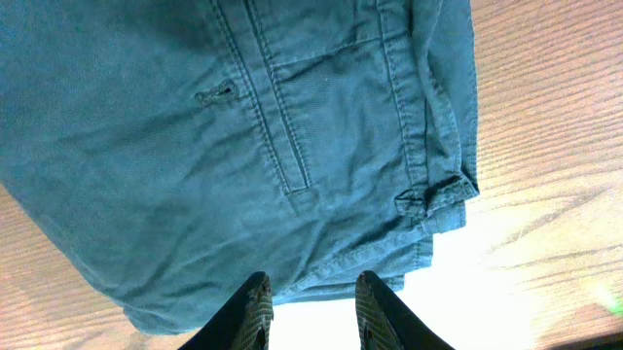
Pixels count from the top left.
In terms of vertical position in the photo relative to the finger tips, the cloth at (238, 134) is further up.
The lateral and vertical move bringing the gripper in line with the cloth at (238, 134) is 45 millimeters left and 10 millimeters up.
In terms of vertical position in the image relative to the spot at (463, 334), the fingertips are further up.
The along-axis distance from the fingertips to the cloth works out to 112 millimeters.
